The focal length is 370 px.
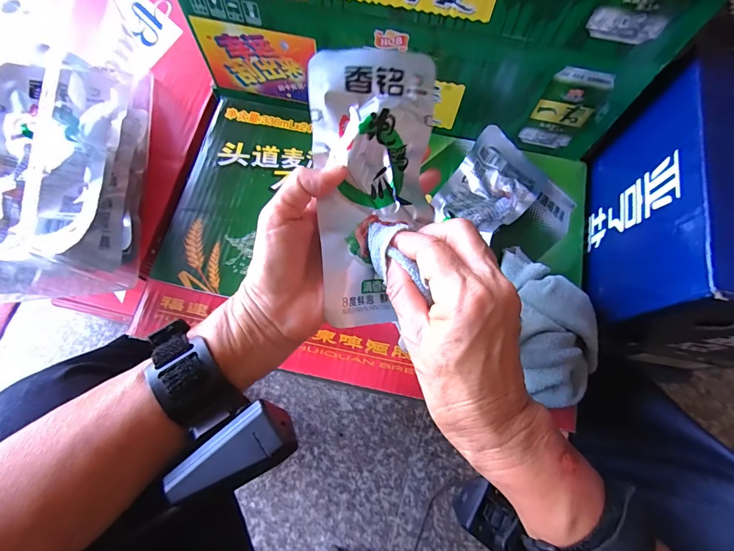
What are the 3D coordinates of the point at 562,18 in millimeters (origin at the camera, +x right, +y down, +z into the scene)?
(138, -181, 263)

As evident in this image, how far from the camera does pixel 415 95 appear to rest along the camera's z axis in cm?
24.7

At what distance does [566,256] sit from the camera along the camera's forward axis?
36.2 centimetres

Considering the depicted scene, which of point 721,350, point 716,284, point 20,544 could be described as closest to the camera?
point 20,544

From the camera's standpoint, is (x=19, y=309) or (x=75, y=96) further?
(x=19, y=309)

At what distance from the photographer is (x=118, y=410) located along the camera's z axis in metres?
0.200

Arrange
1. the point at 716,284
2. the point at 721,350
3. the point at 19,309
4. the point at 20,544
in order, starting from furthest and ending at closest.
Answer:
the point at 19,309
the point at 721,350
the point at 716,284
the point at 20,544

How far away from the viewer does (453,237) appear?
0.219m

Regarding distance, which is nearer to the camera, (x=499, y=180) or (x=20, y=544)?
(x=20, y=544)

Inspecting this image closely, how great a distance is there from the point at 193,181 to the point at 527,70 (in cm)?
33.2

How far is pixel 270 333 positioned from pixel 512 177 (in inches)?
11.13

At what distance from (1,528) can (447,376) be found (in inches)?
8.66

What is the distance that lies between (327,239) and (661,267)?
0.240 m

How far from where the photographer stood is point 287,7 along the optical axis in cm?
30.7

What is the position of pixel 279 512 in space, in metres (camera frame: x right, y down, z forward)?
(-0.141, 0.384, 0.604)

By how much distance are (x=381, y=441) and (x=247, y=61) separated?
57.8cm

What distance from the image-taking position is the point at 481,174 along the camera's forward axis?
1.216 ft

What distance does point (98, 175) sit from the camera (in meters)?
0.324

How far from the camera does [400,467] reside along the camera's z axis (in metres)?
0.622

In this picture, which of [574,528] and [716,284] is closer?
[574,528]

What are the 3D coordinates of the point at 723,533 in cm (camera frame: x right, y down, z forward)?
(20.9, 15.1, 21.9)

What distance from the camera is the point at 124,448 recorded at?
19.6cm

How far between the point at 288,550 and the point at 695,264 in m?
0.653
